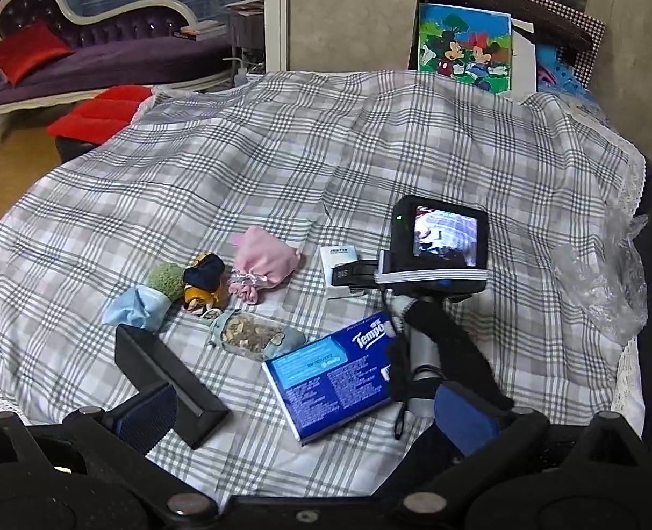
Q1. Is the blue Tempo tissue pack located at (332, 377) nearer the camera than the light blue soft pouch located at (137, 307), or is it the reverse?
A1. blue Tempo tissue pack

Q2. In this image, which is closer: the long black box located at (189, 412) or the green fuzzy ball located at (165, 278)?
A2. long black box

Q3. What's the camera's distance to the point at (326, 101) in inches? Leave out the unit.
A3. 34.6

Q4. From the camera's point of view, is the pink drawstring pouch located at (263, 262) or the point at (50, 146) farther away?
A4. point at (50, 146)

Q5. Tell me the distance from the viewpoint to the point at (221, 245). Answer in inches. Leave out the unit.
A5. 24.5

